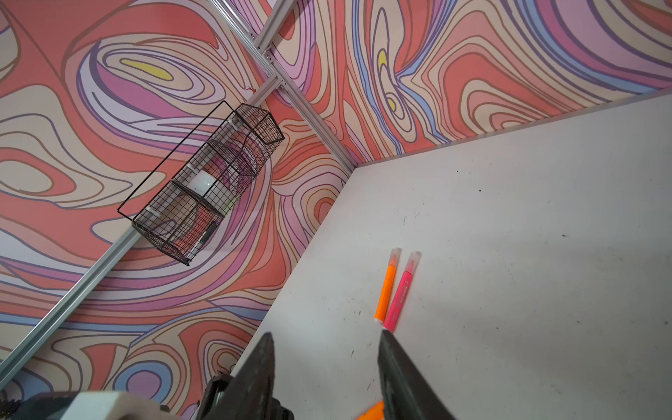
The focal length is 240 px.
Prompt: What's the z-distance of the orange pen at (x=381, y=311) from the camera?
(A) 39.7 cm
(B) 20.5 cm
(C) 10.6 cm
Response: A

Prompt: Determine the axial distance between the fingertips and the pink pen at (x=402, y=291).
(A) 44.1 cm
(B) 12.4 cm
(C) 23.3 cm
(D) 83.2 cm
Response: C

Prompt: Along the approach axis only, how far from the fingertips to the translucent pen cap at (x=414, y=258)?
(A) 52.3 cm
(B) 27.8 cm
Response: B

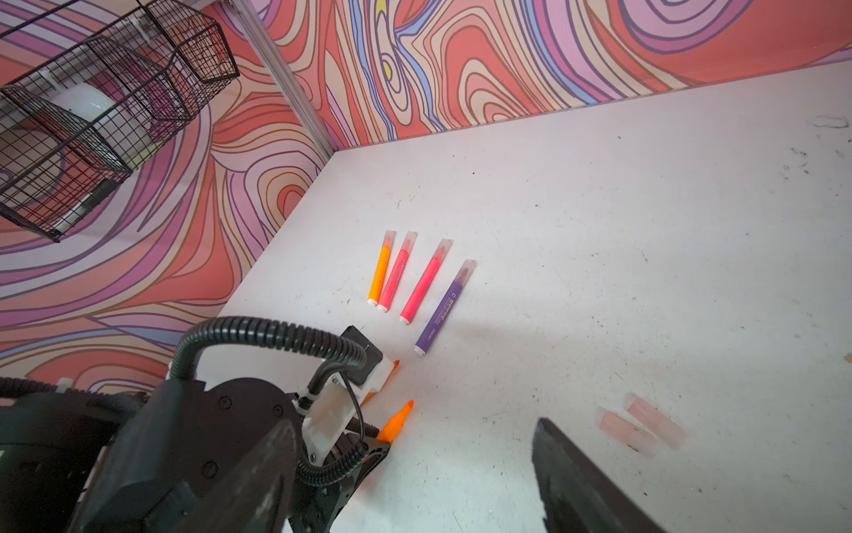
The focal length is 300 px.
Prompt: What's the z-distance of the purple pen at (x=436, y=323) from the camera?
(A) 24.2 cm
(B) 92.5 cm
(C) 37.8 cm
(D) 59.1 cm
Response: C

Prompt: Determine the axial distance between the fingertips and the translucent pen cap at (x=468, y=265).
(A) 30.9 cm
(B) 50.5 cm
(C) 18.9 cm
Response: A

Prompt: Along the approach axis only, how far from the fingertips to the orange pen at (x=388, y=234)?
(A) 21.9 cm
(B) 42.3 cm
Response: B

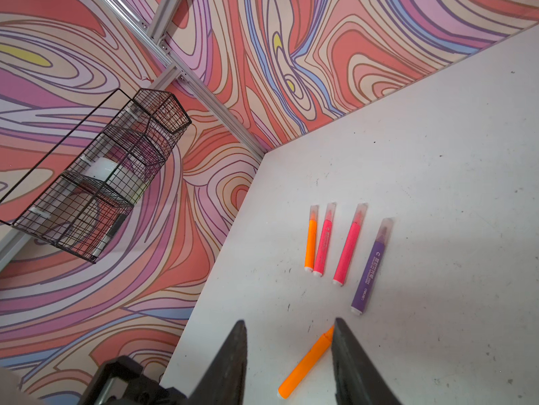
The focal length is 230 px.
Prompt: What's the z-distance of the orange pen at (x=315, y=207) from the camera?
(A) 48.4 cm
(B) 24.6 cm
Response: A

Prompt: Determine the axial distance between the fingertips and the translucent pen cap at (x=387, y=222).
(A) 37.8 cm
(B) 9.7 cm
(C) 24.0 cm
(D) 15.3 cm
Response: C

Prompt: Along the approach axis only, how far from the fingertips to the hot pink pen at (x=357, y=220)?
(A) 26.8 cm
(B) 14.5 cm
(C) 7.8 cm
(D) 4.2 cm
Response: A

